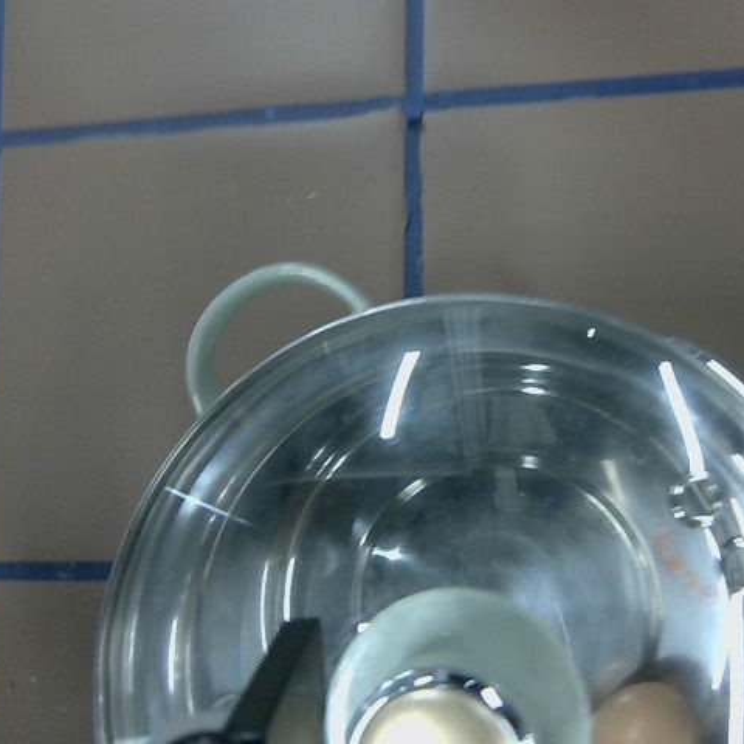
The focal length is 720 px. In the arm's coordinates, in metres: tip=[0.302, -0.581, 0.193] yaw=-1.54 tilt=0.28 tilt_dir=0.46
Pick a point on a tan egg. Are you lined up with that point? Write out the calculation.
Tan egg: pixel (642, 713)
Going straight down, the gripper lands at: (538, 607)
Gap right in the image ~ 0.034 m
Gap up in the image ~ -0.062 m
Image right, in the arm's axes = (cos(yaw), sin(yaw)) = (cos(-1.54), sin(-1.54)) = (0.031, -1.000)
Image up, in the arm's axes = (-sin(yaw), cos(yaw)) = (1.000, 0.031)
Move = gap right * image right + gap up * image up = 0.034 * (0.031, -1.000) + (-0.062) * (1.000, 0.031) = (-0.061, -0.036) m
Target = tip + move = (0.302, -0.581) + (-0.061, -0.036) = (0.241, -0.617) m
Distance to move = sqrt((-0.061)**2 + (-0.036)**2) = 0.071 m
Lined up (within 0.02 m)? 0.071 >= 0.02, so no
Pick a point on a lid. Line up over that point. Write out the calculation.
Lid: pixel (549, 456)
Going straight down, the gripper lands at: (538, 607)
Gap right in the image ~ 0.000 m
Gap up in the image ~ 0.042 m
Image right, in the arm's axes = (cos(yaw), sin(yaw)) = (cos(-1.54), sin(-1.54)) = (0.031, -1.000)
Image up, in the arm's axes = (-sin(yaw), cos(yaw)) = (1.000, 0.031)
Move = gap right * image right + gap up * image up = 0.000 * (0.031, -1.000) + 0.042 * (1.000, 0.031) = (0.042, 0.001) m
Target = tip + move = (0.302, -0.581) + (0.042, 0.001) = (0.344, -0.580) m
Distance to move = sqrt(0.042**2 + 0.001**2) = 0.042 m
Already lined up (within 0.02 m)? 0.042 >= 0.02, so no
